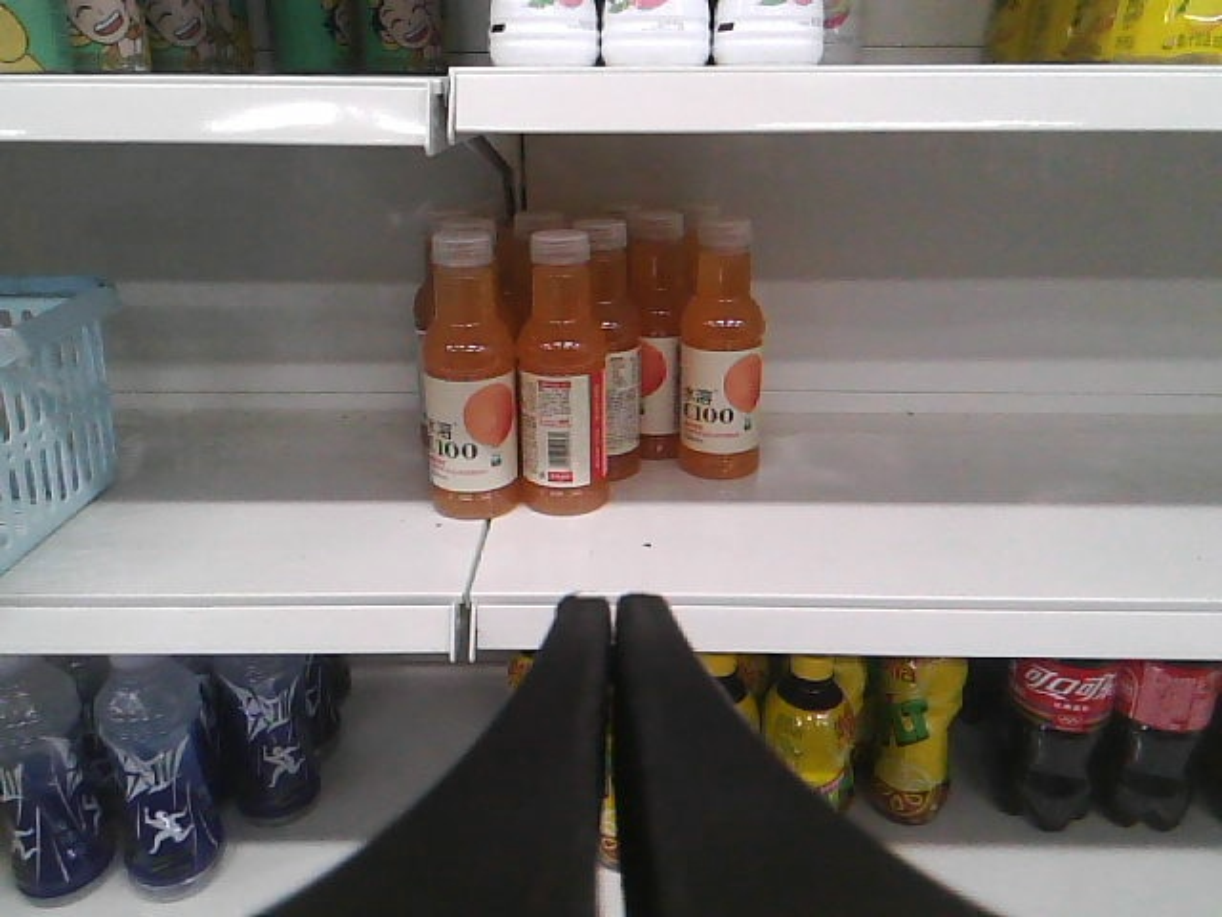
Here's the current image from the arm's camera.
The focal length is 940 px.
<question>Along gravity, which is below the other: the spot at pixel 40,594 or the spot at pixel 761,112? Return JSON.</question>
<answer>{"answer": "spot at pixel 40,594"}</answer>
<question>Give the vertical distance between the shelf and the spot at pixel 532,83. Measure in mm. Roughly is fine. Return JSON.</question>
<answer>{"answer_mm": 293}</answer>
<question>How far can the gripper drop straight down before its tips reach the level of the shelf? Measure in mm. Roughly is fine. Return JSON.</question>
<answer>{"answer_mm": 233}</answer>
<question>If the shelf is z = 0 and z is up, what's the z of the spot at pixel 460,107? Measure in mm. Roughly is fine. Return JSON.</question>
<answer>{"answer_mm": 282}</answer>
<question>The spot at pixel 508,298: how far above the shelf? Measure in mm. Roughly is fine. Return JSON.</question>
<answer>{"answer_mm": 148}</answer>
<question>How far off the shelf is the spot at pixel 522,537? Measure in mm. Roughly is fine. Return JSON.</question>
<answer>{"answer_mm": 0}</answer>
